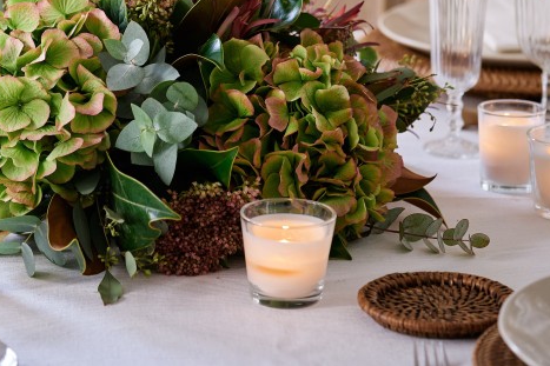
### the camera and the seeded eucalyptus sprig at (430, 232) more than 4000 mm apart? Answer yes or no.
no

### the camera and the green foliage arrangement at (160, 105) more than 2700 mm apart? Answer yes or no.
no

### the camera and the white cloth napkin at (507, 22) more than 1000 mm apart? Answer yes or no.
yes

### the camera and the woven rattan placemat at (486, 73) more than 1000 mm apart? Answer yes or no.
yes

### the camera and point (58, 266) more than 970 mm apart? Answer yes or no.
yes

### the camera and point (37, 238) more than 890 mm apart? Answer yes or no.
yes

